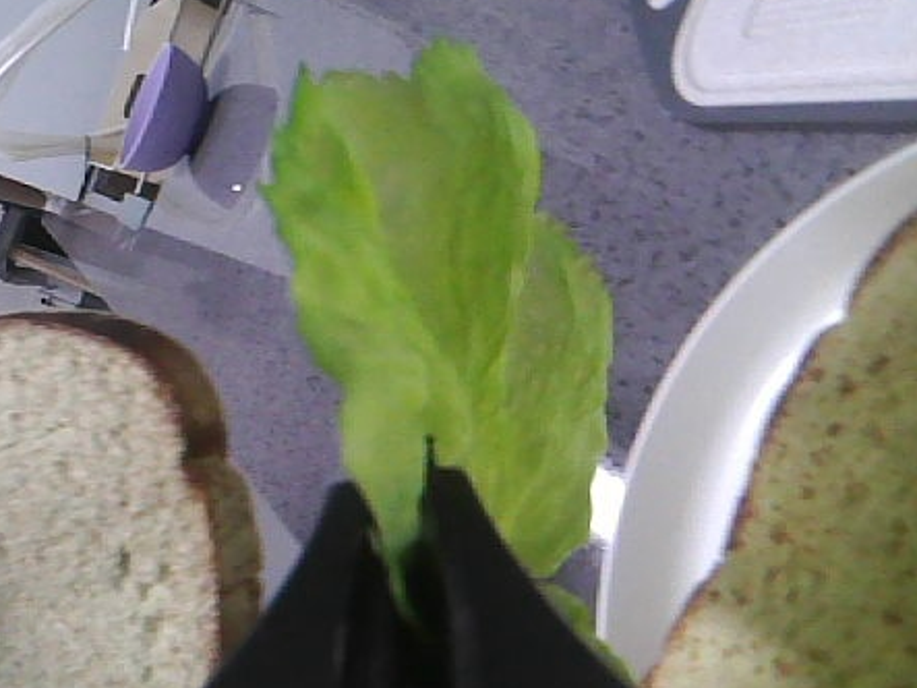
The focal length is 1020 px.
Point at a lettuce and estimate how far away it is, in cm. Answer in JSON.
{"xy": [452, 305], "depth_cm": 12.4}
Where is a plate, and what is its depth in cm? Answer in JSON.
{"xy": [694, 446], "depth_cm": 25.6}
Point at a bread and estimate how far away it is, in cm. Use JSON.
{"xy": [65, 454], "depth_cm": 26.2}
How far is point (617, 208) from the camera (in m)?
0.339
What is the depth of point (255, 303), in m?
0.648
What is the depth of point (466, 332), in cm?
12.6
